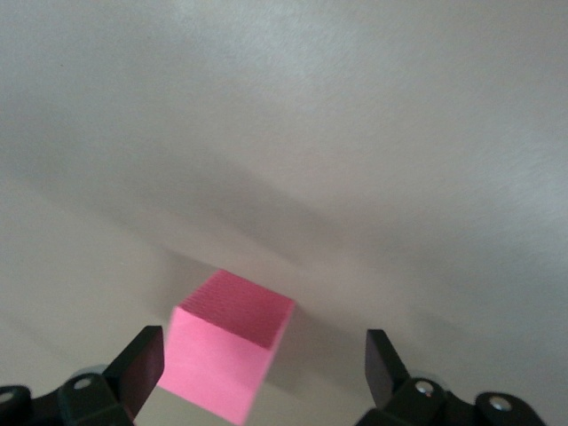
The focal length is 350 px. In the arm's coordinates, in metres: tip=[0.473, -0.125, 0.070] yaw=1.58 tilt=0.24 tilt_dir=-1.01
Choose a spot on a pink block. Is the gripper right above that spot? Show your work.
Pink block: at (227, 327)
Going straight down, the gripper lands at: (295, 282)
Gap right in the picture ≈ -0.028 m
Gap up in the picture ≈ -0.005 m
Picture right, in the arm's axes = (cos(yaw), sin(yaw)) = (cos(1.58), sin(1.58)) = (-0.009, 1.000)
Picture up, in the arm's axes = (-sin(yaw), cos(yaw)) = (-1.000, -0.009)
Move = gap right · picture right + gap up · picture up = -0.028 · (-0.009, 1.000) + (-0.005) · (-1.000, -0.009) = (0.005, -0.028) m
Target = tip + move = (0.473, -0.125) + (0.005, -0.028) = (0.478, -0.153) m
Distance to move = √(0.005² + (-0.028)²) = 0.028 m
Lined up (within 0.02 m)? 0.028 ≥ 0.02, so no
